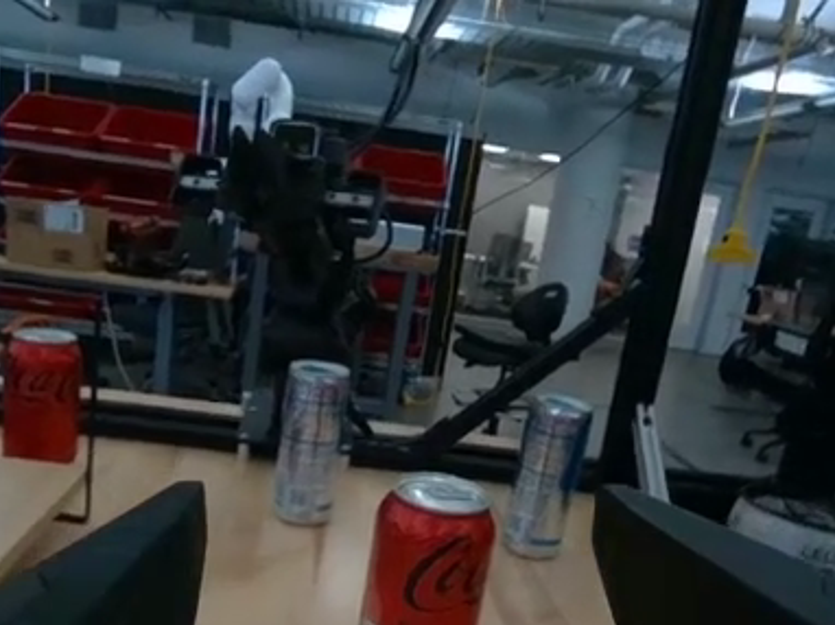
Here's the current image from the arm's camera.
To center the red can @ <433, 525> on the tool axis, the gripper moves 3cm right and 13cm down.
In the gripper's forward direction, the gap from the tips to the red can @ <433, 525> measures 22cm.
